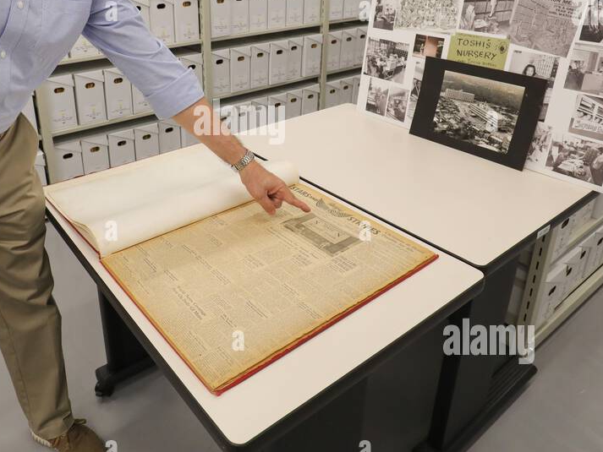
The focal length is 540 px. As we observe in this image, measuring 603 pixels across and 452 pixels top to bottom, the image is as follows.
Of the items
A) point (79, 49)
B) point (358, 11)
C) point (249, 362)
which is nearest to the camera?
point (249, 362)

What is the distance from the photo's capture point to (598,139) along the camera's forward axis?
130cm

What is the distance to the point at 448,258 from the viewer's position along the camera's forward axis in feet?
3.45

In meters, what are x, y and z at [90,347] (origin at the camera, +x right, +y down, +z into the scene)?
(-0.75, 0.43, 1.91)

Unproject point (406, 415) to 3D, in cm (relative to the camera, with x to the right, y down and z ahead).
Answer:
(25, 46, 144)

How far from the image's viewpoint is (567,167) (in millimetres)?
1358

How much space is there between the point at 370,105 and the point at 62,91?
1.51 meters

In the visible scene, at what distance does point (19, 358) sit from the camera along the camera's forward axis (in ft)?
4.34

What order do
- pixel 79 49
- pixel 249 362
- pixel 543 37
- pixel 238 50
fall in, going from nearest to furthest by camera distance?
pixel 249 362 → pixel 543 37 → pixel 79 49 → pixel 238 50

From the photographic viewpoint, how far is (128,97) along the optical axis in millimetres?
2630

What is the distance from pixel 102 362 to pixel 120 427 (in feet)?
0.99

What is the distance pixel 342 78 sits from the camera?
3751 millimetres

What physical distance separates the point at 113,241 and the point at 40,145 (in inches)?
72.7

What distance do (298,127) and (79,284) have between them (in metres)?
1.21

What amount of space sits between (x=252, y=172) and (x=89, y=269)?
385mm

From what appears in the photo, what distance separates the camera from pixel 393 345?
2.76ft

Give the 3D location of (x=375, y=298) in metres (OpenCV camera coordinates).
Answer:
(0.12, 0.11, 0.93)

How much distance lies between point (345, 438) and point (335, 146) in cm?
75

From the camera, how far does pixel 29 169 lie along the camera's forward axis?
115 centimetres

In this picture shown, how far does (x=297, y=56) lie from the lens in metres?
3.31

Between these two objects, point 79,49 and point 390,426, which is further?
point 79,49

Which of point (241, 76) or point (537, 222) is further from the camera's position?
point (241, 76)
